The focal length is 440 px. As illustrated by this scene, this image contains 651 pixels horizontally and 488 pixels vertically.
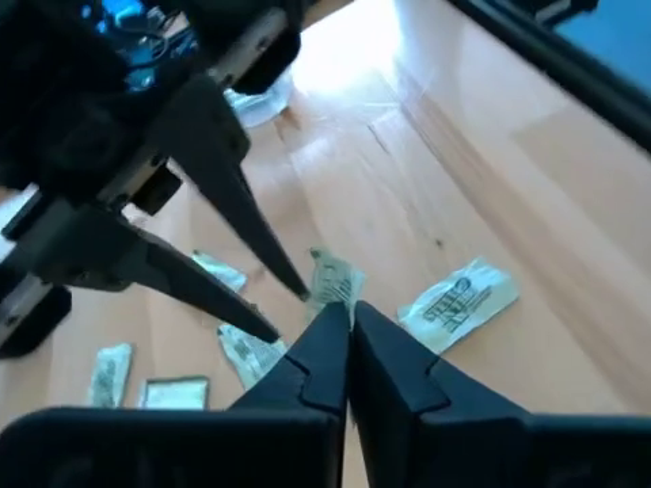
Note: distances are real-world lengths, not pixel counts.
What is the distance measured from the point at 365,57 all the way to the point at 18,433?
0.42 metres

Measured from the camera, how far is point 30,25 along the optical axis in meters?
0.11

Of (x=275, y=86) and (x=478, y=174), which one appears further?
(x=275, y=86)

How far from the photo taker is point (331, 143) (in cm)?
35.8

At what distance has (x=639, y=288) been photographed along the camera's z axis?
224 millimetres

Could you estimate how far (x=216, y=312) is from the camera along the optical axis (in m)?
0.15

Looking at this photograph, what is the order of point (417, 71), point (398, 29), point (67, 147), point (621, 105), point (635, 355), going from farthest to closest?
1. point (398, 29)
2. point (417, 71)
3. point (621, 105)
4. point (635, 355)
5. point (67, 147)

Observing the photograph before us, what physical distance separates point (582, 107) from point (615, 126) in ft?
0.08

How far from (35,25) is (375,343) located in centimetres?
12.0

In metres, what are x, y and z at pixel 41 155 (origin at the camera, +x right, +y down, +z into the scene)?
(-0.093, -0.029, 0.137)

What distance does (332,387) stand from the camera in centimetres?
6.6

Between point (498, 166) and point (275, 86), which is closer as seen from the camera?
point (498, 166)

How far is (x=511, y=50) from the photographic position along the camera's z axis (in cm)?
35.1

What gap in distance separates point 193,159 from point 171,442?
0.12 m

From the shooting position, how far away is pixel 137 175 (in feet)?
0.52

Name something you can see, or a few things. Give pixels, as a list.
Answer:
- packet (335, 281)

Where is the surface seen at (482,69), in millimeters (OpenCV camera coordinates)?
(120, -134, 347)

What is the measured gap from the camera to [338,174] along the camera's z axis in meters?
0.34
